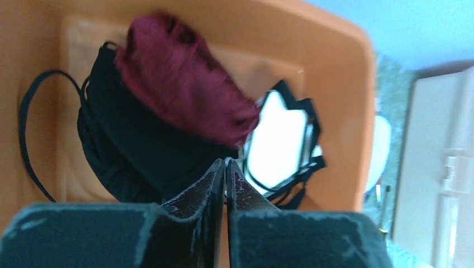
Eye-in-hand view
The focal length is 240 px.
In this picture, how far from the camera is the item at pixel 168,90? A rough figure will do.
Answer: 22 centimetres
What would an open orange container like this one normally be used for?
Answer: It is normally used for holding or carrying things.
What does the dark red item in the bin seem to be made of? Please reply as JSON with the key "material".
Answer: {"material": "fabric"}
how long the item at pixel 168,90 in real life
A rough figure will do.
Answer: 15 centimetres
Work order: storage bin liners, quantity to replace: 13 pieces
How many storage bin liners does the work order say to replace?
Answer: The work order says to replace 13 pieces.
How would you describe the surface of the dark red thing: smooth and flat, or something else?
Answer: Soft and crumpled
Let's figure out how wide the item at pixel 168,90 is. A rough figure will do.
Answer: 8 centimetres
